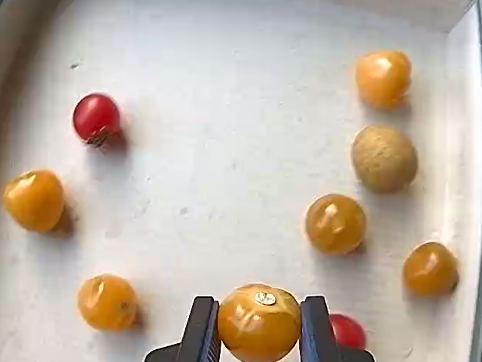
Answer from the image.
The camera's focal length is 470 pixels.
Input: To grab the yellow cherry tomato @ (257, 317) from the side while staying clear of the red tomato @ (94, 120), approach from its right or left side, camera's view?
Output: right
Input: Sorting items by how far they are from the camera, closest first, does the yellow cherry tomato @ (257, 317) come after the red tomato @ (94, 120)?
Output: no
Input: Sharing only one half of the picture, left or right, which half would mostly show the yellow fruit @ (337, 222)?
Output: right
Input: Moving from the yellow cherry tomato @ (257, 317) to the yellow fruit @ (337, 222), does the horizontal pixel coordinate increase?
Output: yes
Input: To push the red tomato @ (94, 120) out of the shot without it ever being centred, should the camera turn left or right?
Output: right
